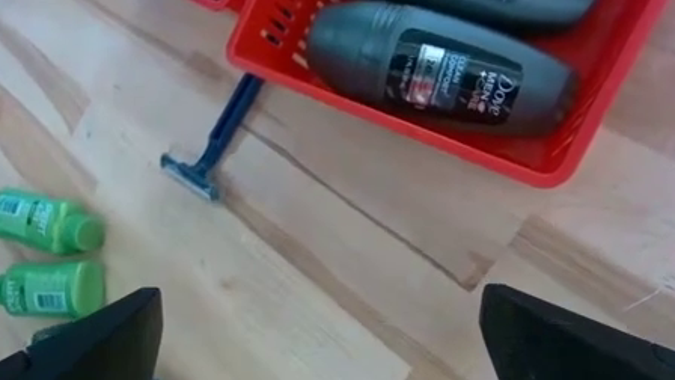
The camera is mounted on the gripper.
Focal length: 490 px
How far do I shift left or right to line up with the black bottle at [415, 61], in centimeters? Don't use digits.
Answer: Right by four centimetres.
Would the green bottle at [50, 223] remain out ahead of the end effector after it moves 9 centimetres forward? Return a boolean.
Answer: True
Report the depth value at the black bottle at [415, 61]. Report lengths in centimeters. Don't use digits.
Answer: Twenty centimetres.
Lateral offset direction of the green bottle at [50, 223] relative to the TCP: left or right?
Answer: Left.
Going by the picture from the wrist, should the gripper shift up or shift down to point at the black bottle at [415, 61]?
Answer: Up.
